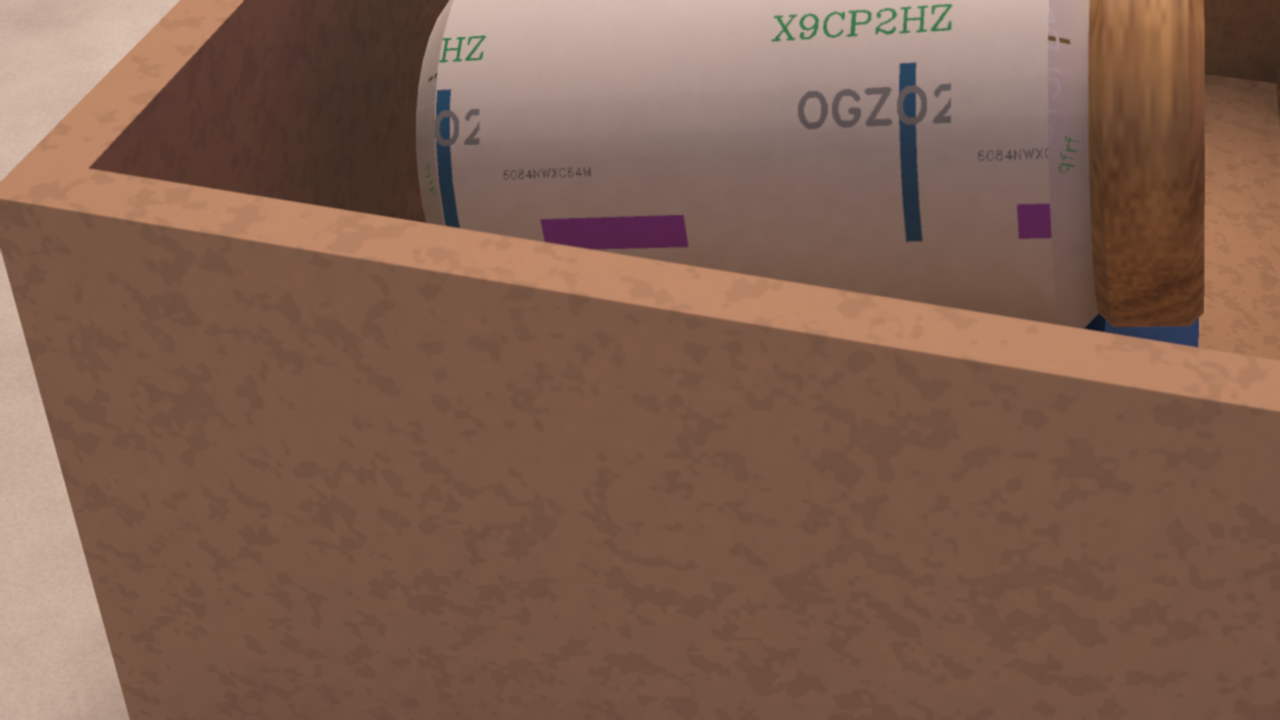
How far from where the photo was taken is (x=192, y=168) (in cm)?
23.9

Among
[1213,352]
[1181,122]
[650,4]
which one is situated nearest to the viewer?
[1213,352]

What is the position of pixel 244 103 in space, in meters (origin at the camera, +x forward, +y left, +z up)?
(0.251, 0.059, 0.038)

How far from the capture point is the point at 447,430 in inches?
8.31

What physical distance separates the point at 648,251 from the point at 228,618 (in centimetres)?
8.2

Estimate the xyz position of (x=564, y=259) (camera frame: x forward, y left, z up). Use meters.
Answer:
(0.198, 0.009, 0.012)

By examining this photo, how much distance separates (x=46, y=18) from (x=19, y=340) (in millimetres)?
152

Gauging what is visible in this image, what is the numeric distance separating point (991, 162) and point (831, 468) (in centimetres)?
5.6

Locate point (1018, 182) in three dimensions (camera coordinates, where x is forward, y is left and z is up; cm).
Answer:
(23.0, -5.2, 2.4)

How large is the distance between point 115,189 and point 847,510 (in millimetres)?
97

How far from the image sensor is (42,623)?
0.31m

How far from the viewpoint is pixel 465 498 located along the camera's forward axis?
218 millimetres

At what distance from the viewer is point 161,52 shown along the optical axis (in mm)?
233

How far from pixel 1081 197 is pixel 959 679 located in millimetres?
68

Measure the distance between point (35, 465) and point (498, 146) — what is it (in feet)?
0.48

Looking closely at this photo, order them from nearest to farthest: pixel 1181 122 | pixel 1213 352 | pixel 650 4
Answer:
pixel 1213 352, pixel 1181 122, pixel 650 4

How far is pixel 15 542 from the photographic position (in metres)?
0.33

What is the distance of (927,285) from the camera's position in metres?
0.24

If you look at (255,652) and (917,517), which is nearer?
(917,517)

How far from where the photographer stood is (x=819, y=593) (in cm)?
21.3

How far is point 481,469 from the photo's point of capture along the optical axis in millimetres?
214

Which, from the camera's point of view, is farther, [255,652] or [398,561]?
[255,652]

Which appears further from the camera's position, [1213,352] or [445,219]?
[445,219]
